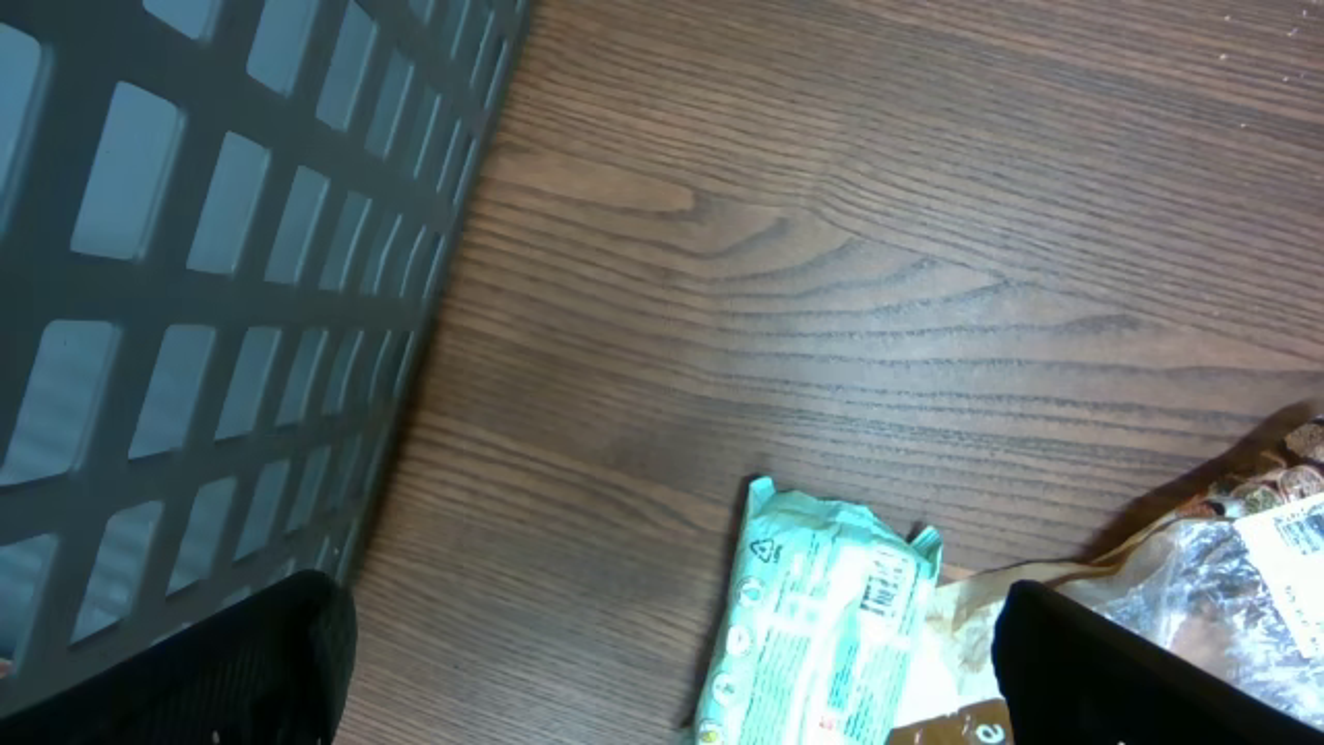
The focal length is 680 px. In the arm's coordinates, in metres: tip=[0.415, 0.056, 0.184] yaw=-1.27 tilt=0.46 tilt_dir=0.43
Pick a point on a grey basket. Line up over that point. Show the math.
Grey basket: at (245, 135)
Going straight down, the gripper lands at: (690, 454)
Gap right in the image ≈ -0.078 m
Gap up in the image ≈ 0.076 m
Image right, in the arm's axes = (cos(yaw), sin(yaw)) = (cos(-1.27), sin(-1.27)) = (0.296, -0.955)
Image up, in the arm's axes = (-sin(yaw), cos(yaw)) = (0.955, 0.296)
Move = gap right · image right + gap up · image up = -0.078 · (0.296, -0.955) + 0.076 · (0.955, 0.296) = (0.049, 0.097) m
New position = tip + move = (0.415, 0.056) + (0.049, 0.097) = (0.464, 0.153) m
Distance to move = √(0.049² + 0.097²) = 0.109 m
Already lined up (within 0.02 m)? 0.109 ≥ 0.02, so no
